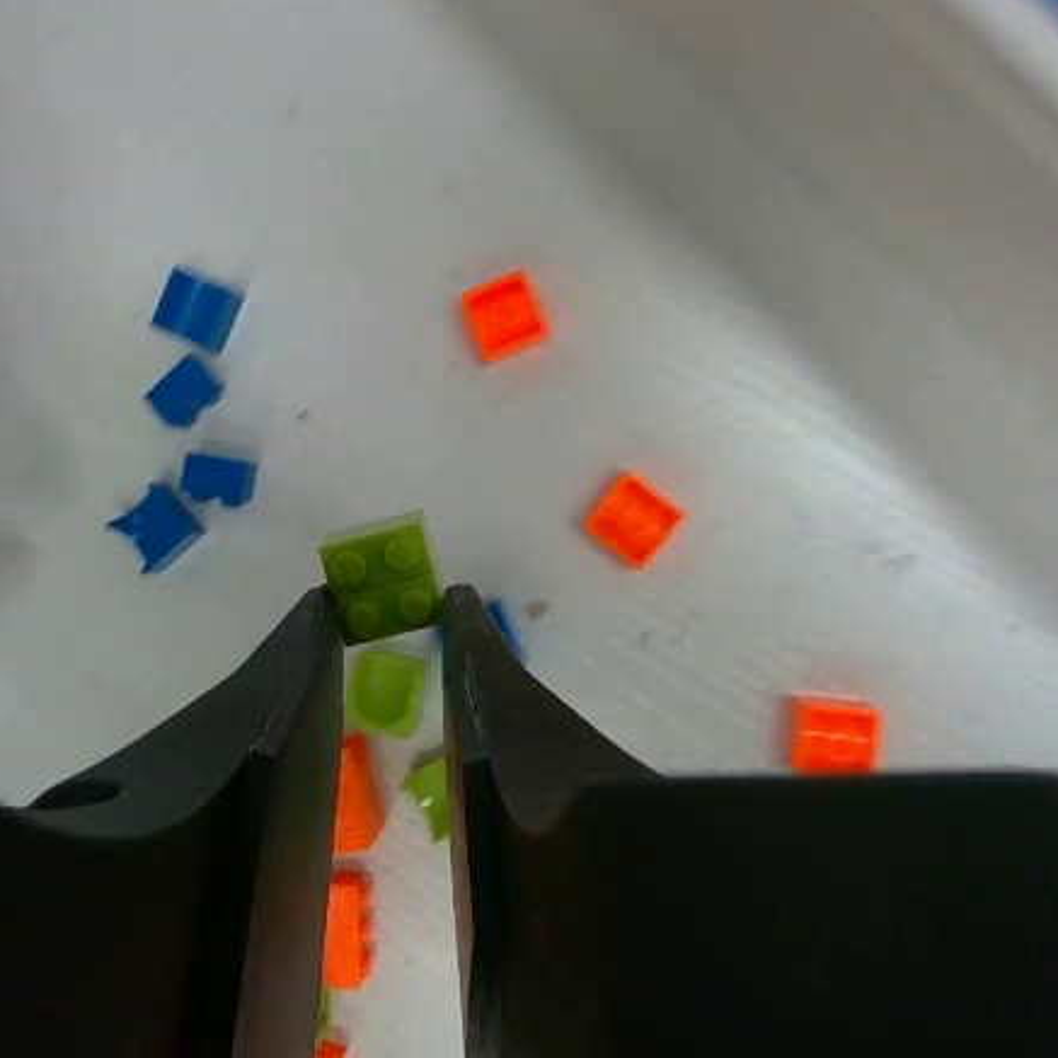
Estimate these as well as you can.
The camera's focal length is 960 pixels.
Query: Is the width of the orange lego near <630, 519> over 0.036 metres?
Result: No.
Query: What displacement of the orange cube near <836, 732>, in camera-frame left/right, up/down and forward/back, would make it coincide with the orange lego near <630, 519>? In m, please. Roughly is fine.
Result: left: 0.04; up: 0.04; forward: 0.01
Query: Is the green cube near <388, 681> on the right-hand or left-hand side of the orange cube near <836, 732> in this picture?
Result: left
Query: Compared to the orange lego near <630, 519>, is the green cube near <388, 681> down or up on screen?
Result: down
